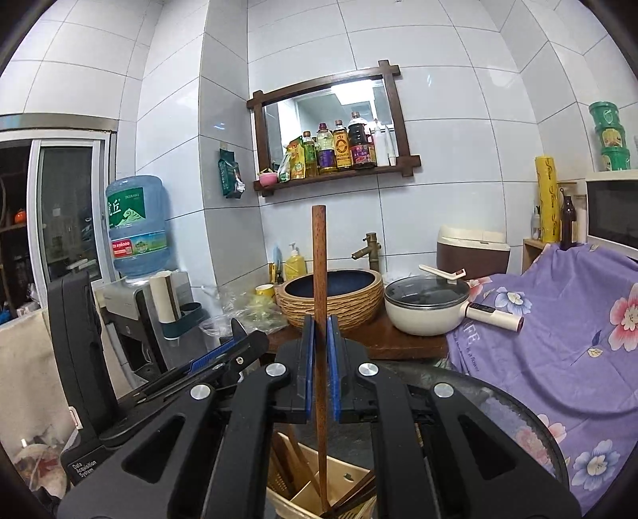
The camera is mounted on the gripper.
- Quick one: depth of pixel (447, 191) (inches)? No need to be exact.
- The distance from the camera to pixel (447, 191) is 37 inches.
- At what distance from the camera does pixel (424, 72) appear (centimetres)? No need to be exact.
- The camera is separated from pixel (424, 72) by 83 centimetres.
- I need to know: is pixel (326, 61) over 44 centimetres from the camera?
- Yep.
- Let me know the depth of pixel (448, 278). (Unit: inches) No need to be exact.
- The estimated depth of pixel (448, 278) from the camera is 27 inches.
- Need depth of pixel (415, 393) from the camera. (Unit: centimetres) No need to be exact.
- Pixel (415, 393) sits 7 centimetres from the camera.
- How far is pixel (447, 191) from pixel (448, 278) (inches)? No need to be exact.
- The estimated distance from pixel (448, 278) to pixel (447, 191) is 18 inches.
